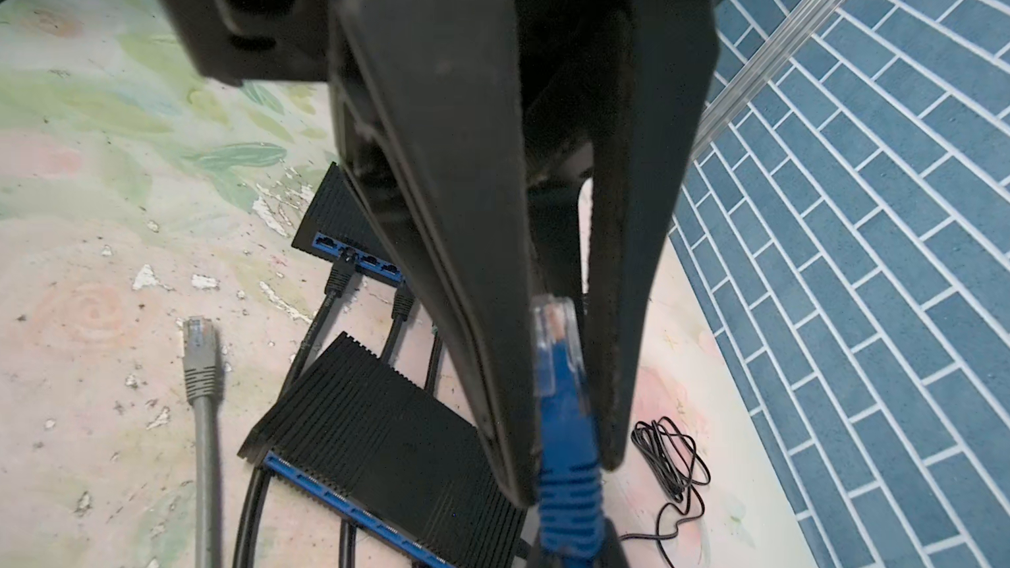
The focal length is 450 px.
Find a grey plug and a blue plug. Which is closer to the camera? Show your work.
Grey plug: pixel (200, 353), depth ≈ 22.3 cm
Blue plug: pixel (561, 394), depth ≈ 8.1 cm
Depths: 8.1 < 22.3
Answer: blue plug
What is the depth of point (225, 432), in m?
0.22
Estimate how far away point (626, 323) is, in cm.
8.0
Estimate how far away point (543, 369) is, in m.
0.08
